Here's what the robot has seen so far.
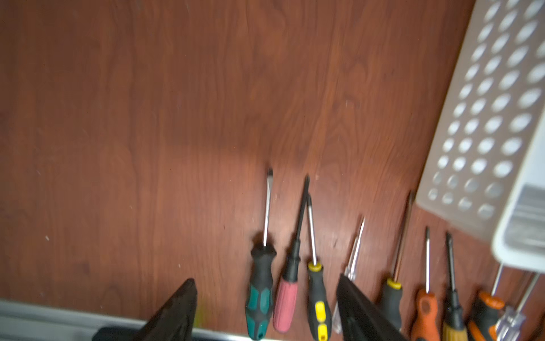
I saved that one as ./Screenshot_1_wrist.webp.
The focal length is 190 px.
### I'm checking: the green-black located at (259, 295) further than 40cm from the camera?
no

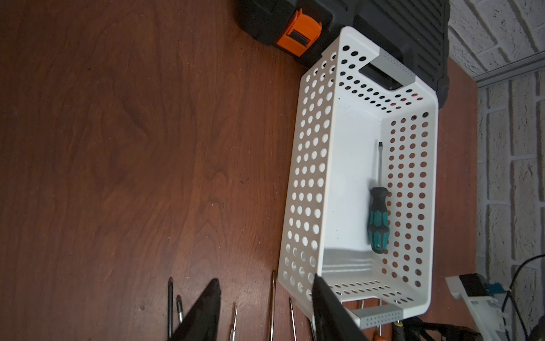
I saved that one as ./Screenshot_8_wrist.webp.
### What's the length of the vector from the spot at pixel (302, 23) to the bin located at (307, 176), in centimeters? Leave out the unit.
15.9

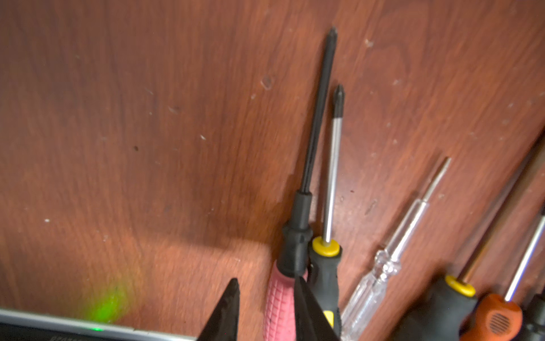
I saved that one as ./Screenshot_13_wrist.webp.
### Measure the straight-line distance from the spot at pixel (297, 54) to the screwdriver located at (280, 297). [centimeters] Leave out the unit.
11.3

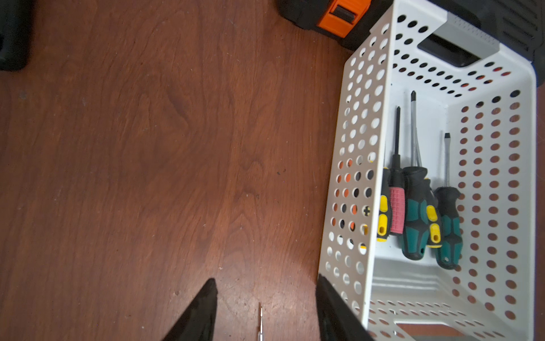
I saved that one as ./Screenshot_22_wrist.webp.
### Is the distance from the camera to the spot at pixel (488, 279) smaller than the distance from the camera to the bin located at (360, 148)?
no

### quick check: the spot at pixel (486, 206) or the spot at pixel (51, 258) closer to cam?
spot at pixel (51, 258)

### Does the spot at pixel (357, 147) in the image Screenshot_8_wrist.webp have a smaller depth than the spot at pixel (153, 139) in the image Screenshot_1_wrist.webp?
no

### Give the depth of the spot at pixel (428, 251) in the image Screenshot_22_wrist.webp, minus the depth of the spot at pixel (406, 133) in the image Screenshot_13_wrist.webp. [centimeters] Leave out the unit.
17.1

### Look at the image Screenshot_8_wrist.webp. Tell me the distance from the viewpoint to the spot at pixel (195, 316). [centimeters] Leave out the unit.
6.8

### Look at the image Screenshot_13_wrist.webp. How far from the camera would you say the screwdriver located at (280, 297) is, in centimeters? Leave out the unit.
10.4

